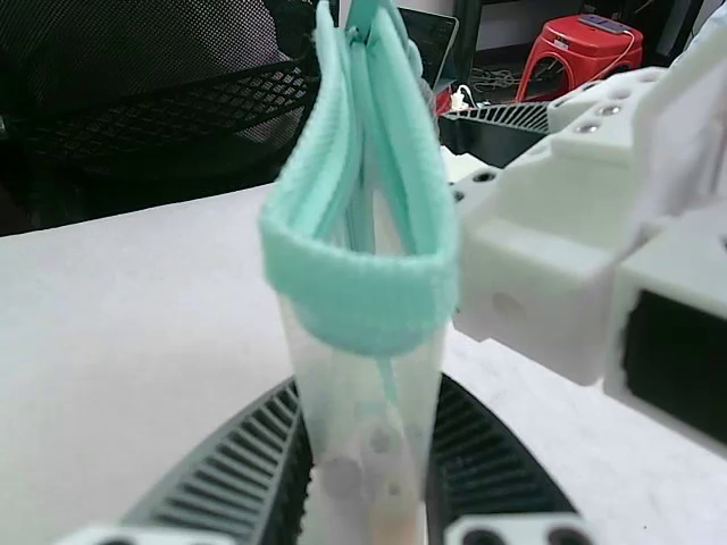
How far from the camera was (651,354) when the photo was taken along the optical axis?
0.242 ft

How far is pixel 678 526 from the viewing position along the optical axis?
22.0 centimetres

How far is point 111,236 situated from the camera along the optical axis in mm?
370

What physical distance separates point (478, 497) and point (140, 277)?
31.0 centimetres

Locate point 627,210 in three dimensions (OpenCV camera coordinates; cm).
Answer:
(4.3, -1.0, 8.4)

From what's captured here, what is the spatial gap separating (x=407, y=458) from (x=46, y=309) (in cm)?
31.3

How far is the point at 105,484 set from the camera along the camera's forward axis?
0.820 ft

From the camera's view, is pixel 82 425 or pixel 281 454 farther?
pixel 82 425

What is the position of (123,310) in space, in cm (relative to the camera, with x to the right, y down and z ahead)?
(-15.2, 2.2, 32.4)

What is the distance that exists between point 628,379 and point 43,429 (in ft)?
0.96

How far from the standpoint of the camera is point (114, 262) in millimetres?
353

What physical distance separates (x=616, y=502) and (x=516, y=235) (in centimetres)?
18.8

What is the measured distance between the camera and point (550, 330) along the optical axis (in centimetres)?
9.1

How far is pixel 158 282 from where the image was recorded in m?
0.34

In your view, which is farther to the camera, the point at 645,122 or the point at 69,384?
the point at 69,384

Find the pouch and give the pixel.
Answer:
(361,295)

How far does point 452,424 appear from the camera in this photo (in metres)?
0.10

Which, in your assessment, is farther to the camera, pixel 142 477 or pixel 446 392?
pixel 142 477
